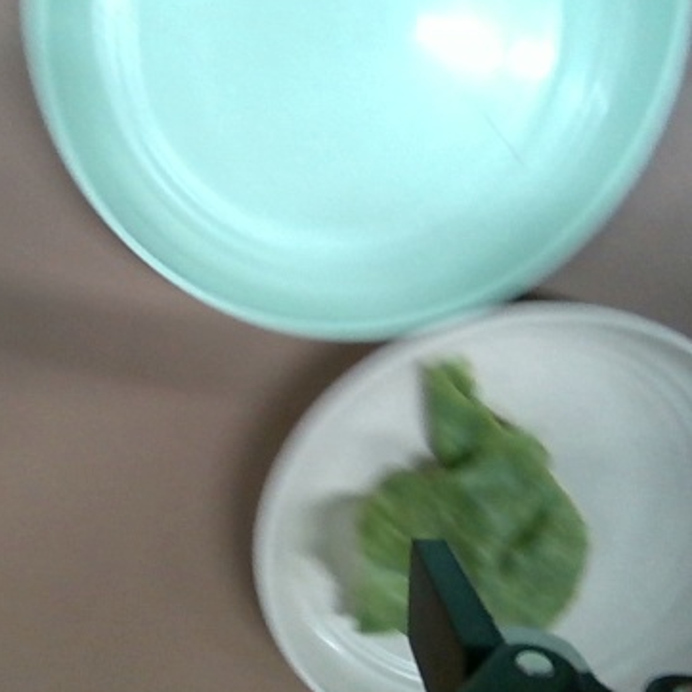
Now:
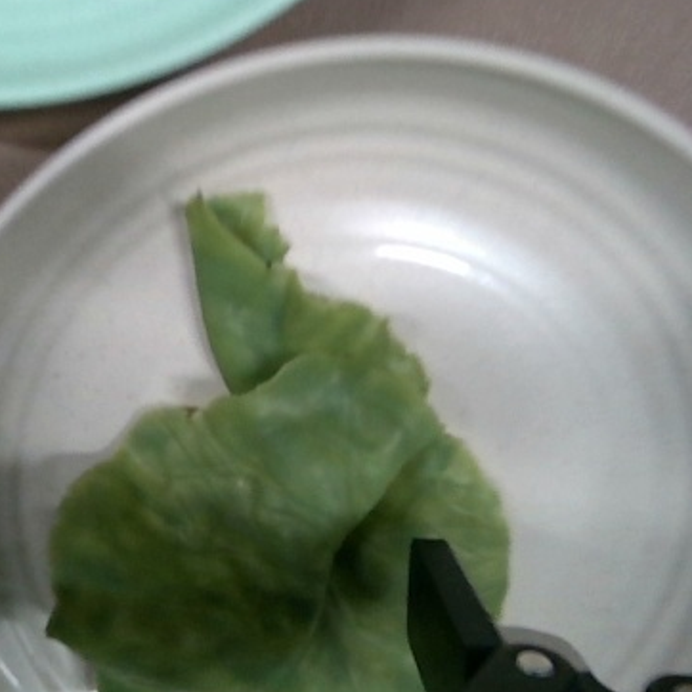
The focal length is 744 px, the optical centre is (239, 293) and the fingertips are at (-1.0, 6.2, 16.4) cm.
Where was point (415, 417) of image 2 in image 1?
[546, 486]
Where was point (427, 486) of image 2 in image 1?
[550, 520]
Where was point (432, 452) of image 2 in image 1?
[553, 503]
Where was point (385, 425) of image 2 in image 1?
[531, 491]
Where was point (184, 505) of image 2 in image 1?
[414, 524]
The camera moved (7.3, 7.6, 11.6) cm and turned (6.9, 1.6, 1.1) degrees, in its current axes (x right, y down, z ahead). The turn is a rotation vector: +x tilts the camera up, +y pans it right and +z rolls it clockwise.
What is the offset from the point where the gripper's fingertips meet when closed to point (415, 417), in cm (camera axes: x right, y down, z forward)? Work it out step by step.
Same point in image 1: (546, 486)
Lens distortion: small
Corrected for the turn = (546, 486) rotated by (-6.9, -1.6, -1.1) degrees = (538, 576)
Disparity in y = 576 - 417 = 159 px
Pixels from centre = 576 - 293 = 283 px
Depth = (focal length * move down - pixels from centre * move ahead) / disparity = (744 * 7.6 - 283 * 11.6) / 159 = (5654.4 - 3282.8) / 159 = 2371.6 / 159 = 14.9 cm
Right of the camera = (x - centre x) * depth / focal length = (415 - 239) * 14.9 / 744 = 3.5 cm
Down from the camera = (y - centre y) * depth / focal length = (417 - 293) * 14.9 / 744 = 2.5 cm
Offset = (right, down, depth) - fingertips = (3.5, 2.5, 14.9) - (-1.0, 6.2, 16.4) = (4.5, -3.7, -1.5) cm
Between the fingers? no
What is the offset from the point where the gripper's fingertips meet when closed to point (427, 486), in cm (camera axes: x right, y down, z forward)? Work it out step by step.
Same point in image 1: (550, 520)
Lens distortion: small
Corrected for the turn = (550, 520) rotated by (-6.9, -1.6, -1.1) degrees = (544, 613)
Disparity in y = 613 - 486 = 127 px
Pixels from centre = 613 - 293 = 320 px
Depth = (focal length * move down - pixels from centre * move ahead) / disparity = (744 * 7.6 - 320 * 11.6) / 127 = (5654.4 - 3712) / 127 = 1942.4 / 127 = 15.3 cm
Right of the camera = (x - centre x) * depth / focal length = (427 - 239) * 15.3 / 744 = 3.9 cm
Down from the camera = (y - centre y) * depth / focal length = (486 - 293) * 15.3 / 744 = 4.0 cm
Offset = (right, down, depth) - fingertips = (3.9, 4.0, 15.3) - (-1.0, 6.2, 16.4) = (4.9, -2.2, -1.1) cm
Between the fingers? no
